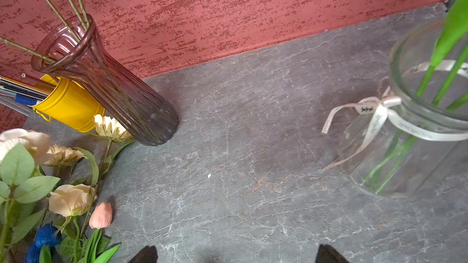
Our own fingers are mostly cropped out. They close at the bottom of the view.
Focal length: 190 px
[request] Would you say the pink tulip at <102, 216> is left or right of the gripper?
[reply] left
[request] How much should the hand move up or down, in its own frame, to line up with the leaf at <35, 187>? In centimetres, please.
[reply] 11.4 centimetres down
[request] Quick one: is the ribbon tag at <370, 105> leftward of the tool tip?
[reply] no
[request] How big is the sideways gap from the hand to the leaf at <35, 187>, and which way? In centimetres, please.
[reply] 34.2 centimetres to the left
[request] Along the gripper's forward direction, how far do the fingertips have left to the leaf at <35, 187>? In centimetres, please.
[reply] about 20.0 centimetres
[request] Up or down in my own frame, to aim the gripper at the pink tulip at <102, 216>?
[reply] down
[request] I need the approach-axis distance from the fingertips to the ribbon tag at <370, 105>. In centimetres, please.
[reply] about 12.8 centimetres
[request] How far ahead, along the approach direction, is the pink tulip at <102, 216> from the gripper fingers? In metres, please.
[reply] about 0.200 metres
